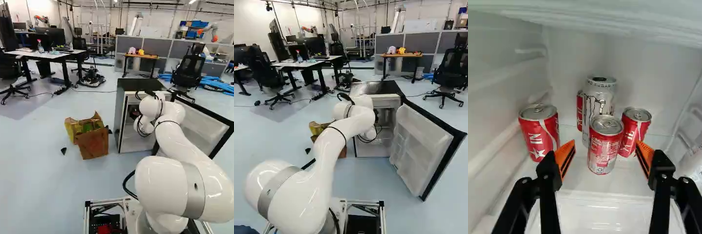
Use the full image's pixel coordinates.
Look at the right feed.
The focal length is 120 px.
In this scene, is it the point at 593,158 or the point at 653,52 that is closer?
the point at 593,158

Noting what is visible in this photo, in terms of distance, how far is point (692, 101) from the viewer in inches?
10.51

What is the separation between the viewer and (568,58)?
0.942ft

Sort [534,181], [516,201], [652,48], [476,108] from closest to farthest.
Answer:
[516,201] → [534,181] → [476,108] → [652,48]

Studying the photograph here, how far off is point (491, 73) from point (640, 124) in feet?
0.740

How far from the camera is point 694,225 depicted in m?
0.067

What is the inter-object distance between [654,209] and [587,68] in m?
0.286

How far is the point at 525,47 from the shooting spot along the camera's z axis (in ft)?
0.712

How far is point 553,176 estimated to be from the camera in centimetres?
12.4

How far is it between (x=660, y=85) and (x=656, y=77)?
0.025 m

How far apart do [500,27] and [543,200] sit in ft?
0.684

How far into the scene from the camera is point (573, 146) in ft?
0.591

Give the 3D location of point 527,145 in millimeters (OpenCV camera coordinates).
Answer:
(-99, 50, 220)

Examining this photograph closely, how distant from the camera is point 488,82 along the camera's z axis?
0.159m

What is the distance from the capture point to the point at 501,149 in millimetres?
189

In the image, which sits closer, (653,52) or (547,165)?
(547,165)

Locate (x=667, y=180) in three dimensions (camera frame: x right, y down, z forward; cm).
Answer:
(7.9, 6.2, 9.9)
